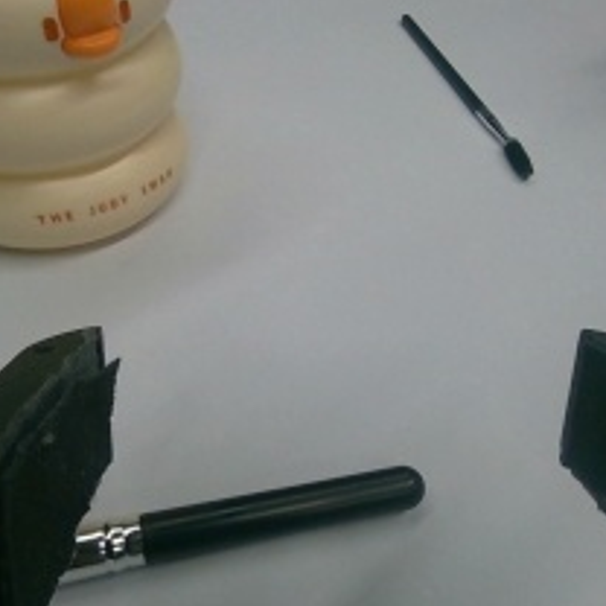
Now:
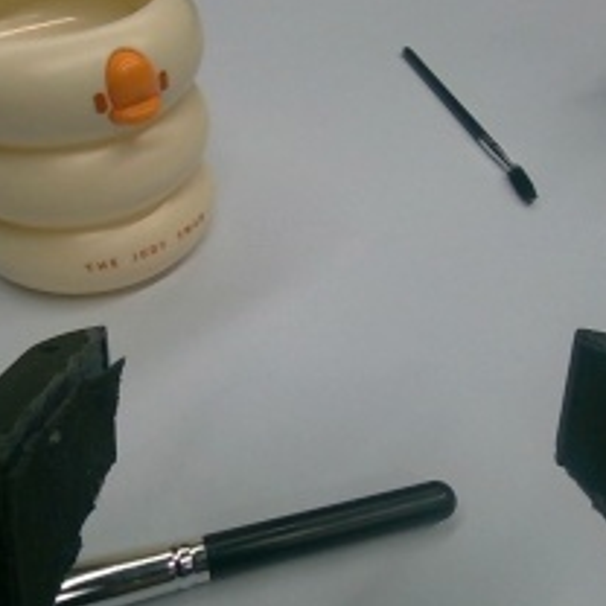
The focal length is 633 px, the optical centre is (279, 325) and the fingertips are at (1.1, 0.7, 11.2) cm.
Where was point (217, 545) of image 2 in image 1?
[155, 525]
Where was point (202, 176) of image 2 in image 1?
[172, 127]
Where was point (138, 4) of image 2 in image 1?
out of view
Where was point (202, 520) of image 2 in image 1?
[143, 497]
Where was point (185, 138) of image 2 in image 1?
[152, 81]
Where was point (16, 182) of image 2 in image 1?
out of view
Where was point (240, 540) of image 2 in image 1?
[181, 521]
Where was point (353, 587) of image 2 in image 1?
[305, 578]
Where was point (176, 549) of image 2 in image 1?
[108, 528]
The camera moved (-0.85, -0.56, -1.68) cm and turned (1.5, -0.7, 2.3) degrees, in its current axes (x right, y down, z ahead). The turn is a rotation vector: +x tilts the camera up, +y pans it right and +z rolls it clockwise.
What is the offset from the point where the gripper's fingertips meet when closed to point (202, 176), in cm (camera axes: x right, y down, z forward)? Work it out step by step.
Match in image 1: (172, 127)
Lens distortion: small
Without the rotation = (172, 127) rotated by (-1.5, 0.7, -2.3) degrees = (173, 150)
Shift in x = 173 - 202 = -29 px
Pixels from centre = 173 - 279 = -106 px
Depth = (focal length * move right - pixels from centre * move ahead) / shift = (633 * (-0.85) - (-106) * (-1.68)) / (-29) = (-538.05 - 178.08) / (-29) = -716.13 / (-29) = 24.7 cm
Right of the camera = (x - centre x) * depth / focal length = (202 - 279) * 24.7 / 633 = -3.0 cm
Down from the camera = (y - centre y) * depth / focal length = (176 - 325) * 24.7 / 633 = -5.8 cm
Offset = (right, down, depth) - fingertips = (-3.0, -5.8, 24.7) - (1.1, 0.7, 11.2) = (-4.1, -6.5, 13.5) cm
Would the fingertips close on that exact spot? no
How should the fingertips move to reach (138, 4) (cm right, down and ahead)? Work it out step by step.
Match in image 1: out of view, so can't triangulate
Depth: about 23.8 cm
Right of the camera: about -5.4 cm
Down from the camera: about -12.2 cm
Offset = (right, down, depth) - fingertips = (-5.4, -12.2, 23.8) - (1.1, 0.7, 11.2) = (-6.5, -12.9, 12.6) cm
Would the fingertips close on that exact spot? no
